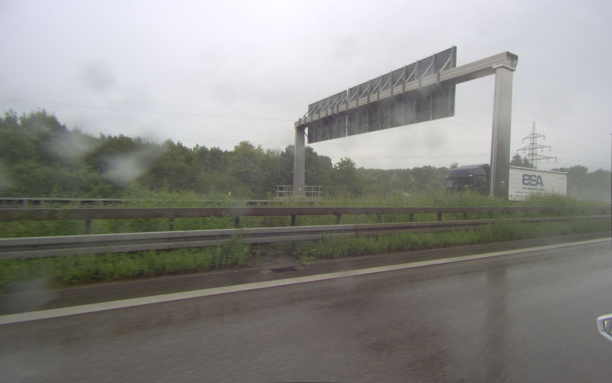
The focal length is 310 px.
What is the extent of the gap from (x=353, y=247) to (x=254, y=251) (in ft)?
8.36

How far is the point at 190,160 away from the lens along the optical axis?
6127 cm

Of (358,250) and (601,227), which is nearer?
(358,250)

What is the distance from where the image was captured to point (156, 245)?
5578 mm

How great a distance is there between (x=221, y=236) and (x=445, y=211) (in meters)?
7.82

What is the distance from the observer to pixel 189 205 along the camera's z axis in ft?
21.7

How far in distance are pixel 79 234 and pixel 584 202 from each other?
21.7 metres

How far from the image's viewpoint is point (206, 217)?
6.23 meters

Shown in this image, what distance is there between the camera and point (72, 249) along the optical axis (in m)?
4.95

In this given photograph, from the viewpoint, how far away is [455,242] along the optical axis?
30.9 ft

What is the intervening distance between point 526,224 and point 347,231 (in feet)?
26.4

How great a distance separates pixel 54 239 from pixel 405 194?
10488mm

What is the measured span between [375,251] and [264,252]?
278 cm

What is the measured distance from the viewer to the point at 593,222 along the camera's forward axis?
581 inches

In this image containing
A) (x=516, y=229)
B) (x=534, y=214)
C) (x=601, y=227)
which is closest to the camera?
(x=516, y=229)

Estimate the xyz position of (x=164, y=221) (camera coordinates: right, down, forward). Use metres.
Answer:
(-2.74, 0.51, 5.99)

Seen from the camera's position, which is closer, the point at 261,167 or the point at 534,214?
the point at 534,214

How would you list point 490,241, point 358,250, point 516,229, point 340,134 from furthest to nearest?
point 340,134
point 516,229
point 490,241
point 358,250

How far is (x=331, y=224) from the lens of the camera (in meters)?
7.52

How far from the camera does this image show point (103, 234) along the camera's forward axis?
206 inches

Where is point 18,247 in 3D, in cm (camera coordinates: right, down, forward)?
(-432, 77, 467)

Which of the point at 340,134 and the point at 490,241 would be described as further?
the point at 340,134

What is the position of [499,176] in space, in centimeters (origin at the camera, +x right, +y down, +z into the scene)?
(908, -81, 1486)
